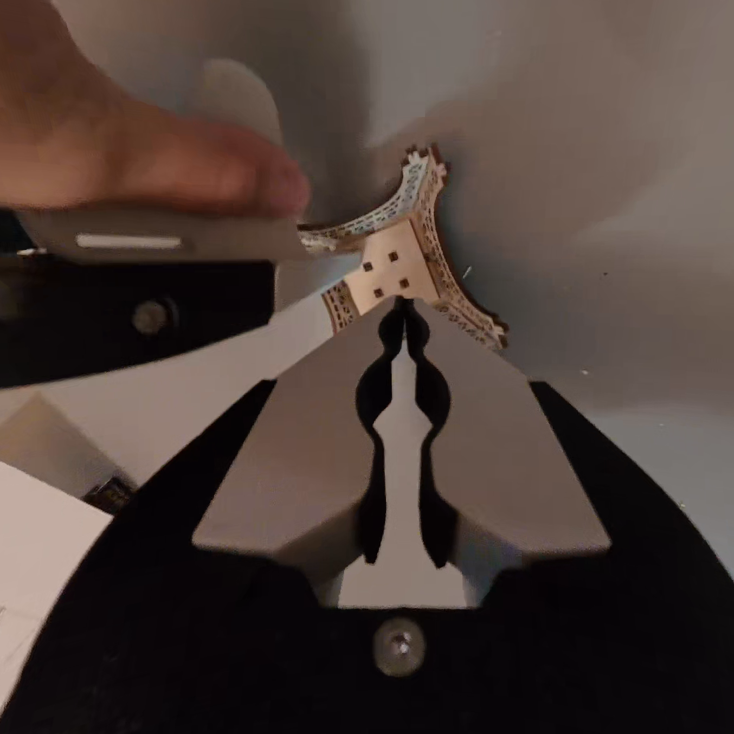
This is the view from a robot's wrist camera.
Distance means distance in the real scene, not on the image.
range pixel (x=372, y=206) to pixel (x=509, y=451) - 11.8 centimeters.
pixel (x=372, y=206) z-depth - 16.4 centimeters.
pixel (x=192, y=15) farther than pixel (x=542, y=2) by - 2.4 centimeters.
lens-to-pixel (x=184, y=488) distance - 7.7 centimeters.
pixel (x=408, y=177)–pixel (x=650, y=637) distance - 12.6 centimeters.
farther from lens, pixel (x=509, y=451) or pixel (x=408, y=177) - Pixel (x=408, y=177).
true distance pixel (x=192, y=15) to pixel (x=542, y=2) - 11.6 centimeters.
